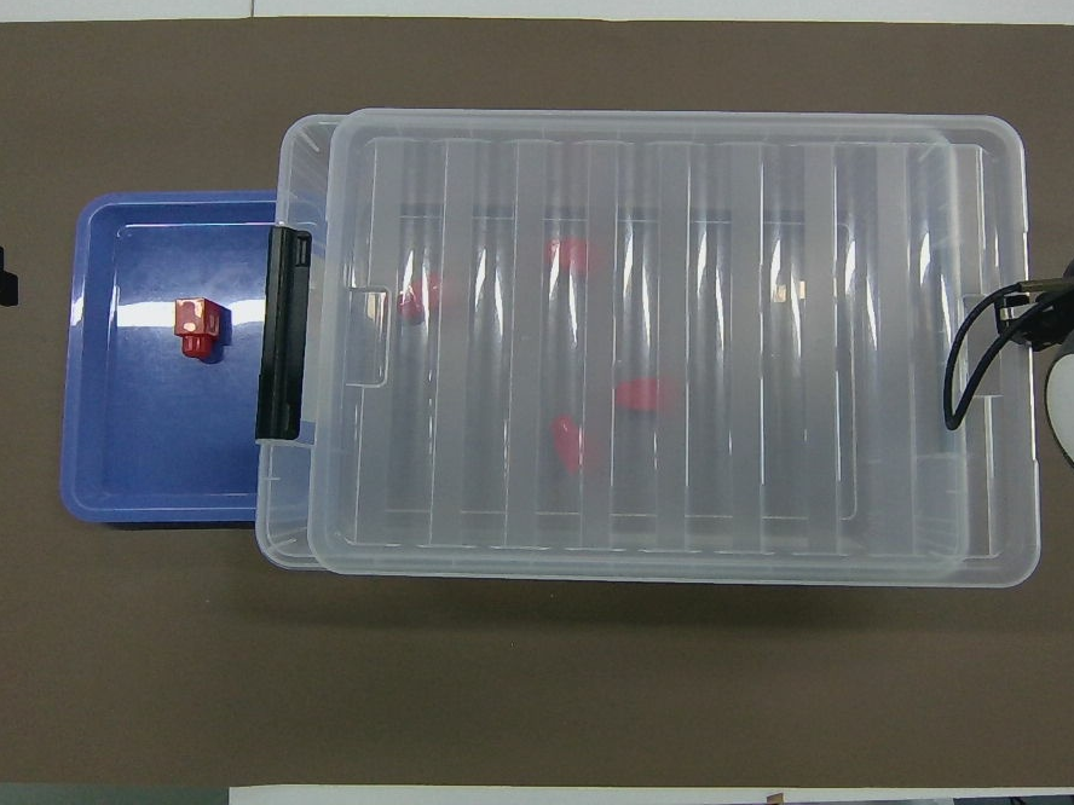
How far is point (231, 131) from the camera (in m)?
0.884
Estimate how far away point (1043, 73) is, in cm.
88.9
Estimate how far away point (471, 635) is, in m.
0.830
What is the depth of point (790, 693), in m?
0.818
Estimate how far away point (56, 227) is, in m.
0.874
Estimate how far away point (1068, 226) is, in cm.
87.6
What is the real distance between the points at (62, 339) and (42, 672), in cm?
33.1
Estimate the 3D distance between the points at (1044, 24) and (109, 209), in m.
1.009
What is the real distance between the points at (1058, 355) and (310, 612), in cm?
71.3
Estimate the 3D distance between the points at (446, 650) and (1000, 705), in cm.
55.0
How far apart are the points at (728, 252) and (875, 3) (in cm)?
41.9
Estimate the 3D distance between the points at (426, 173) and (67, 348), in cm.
44.4
